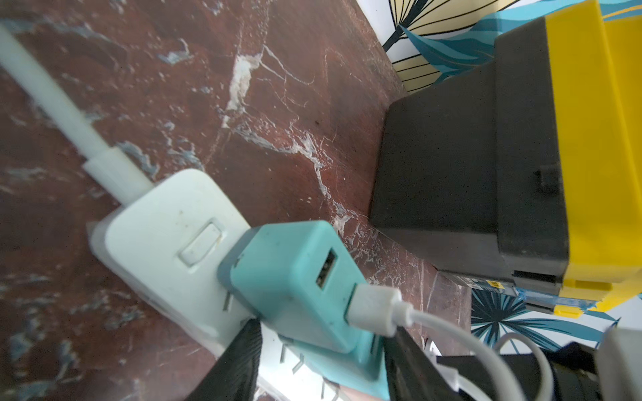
If a sideways scanning beam hits the white power strip after the teal charger, is it travelling toward the left or right?
1. right 2. left
2. left

If the white power strip and the white USB plug traded places in a tray, with the white power strip moving to where the white USB plug is, which way in the image would the white power strip move, left or right?
1. right 2. left
1. right

